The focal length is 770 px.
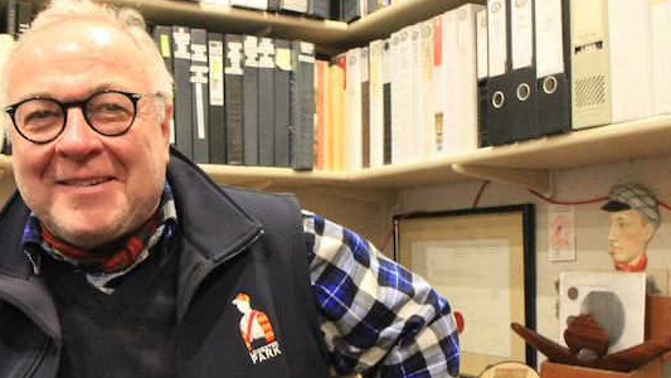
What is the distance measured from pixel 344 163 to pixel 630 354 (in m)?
0.93

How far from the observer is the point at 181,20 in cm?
205

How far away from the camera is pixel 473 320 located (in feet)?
6.65

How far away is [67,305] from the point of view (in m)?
1.10

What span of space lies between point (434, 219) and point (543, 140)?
705 millimetres

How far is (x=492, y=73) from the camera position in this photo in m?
1.64

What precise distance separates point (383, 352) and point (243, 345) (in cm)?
22

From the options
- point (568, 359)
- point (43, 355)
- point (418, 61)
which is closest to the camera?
point (43, 355)

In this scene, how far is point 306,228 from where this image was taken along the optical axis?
1177 millimetres

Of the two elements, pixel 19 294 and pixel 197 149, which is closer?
pixel 19 294

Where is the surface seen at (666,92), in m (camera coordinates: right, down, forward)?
(0.56, -0.16, 1.29)

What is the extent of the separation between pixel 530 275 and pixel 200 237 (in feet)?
3.36

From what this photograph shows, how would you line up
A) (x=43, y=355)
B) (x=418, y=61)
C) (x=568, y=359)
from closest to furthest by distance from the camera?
(x=43, y=355)
(x=568, y=359)
(x=418, y=61)

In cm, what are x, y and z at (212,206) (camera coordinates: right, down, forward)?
(-18, 3, 116)

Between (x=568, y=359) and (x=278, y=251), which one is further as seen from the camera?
(x=568, y=359)

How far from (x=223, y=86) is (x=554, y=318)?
986 millimetres

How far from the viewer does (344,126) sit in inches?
83.9

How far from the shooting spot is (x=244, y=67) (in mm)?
1988

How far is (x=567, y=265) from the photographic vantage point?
179 cm

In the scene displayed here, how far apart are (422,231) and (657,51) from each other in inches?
41.0

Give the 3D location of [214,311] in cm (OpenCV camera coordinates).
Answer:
(-17, 17, 107)

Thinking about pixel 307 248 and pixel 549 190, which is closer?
pixel 307 248

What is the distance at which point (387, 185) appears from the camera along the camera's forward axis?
7.37 ft
